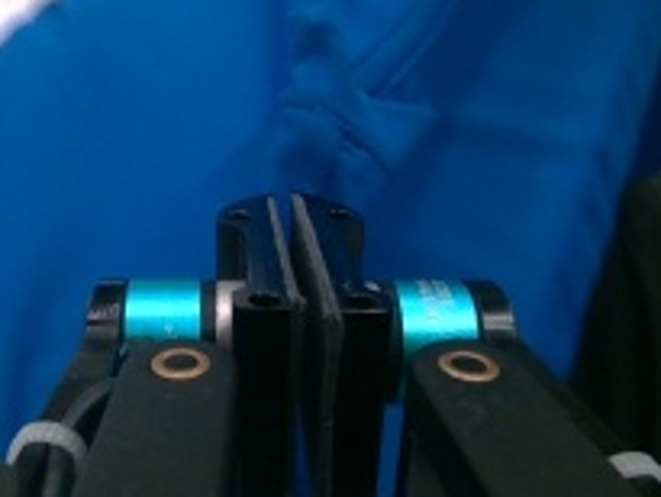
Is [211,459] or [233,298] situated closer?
[211,459]

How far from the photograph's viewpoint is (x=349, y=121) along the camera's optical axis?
166 mm

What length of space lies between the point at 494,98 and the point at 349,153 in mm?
48

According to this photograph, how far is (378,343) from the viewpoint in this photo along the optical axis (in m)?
0.084

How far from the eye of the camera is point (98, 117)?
0.575ft

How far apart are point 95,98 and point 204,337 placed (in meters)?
0.113

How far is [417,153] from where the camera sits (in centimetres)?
17.9

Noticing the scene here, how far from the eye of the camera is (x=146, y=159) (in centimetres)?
17.4

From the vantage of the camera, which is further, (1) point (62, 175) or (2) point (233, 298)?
(1) point (62, 175)

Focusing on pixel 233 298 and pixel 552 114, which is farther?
pixel 552 114

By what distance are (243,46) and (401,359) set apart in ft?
0.450

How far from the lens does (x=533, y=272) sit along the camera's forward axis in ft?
0.527

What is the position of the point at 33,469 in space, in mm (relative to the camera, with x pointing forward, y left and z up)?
(61, 27, -20)

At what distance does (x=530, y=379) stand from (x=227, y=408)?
1.24 inches

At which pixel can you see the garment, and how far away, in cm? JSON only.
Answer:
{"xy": [346, 124], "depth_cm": 16.5}

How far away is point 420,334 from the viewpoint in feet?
0.286

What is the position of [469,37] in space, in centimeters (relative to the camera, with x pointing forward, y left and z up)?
(20.2, -3.7, 5.8)

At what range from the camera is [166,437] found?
0.062m
